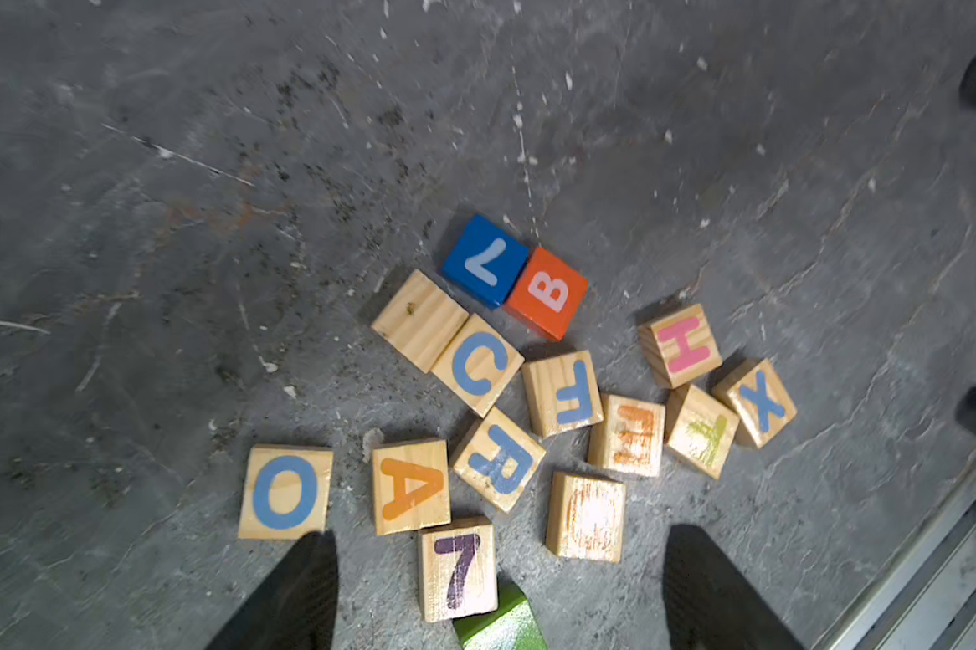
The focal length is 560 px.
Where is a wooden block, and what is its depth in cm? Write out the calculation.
Position in the image: (422, 317)
Edges: (398, 349), (444, 292)
Span in pixels = sqrt((444 - 398)**2 + (349 - 292)**2) = 73 px
True span ~ 2.9 cm
Distance from the camera = focal length * true span / span in pixels = 560 * 2.9 / 73 = 22.2 cm
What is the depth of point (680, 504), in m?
0.265
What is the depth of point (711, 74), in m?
0.319
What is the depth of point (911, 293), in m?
0.329
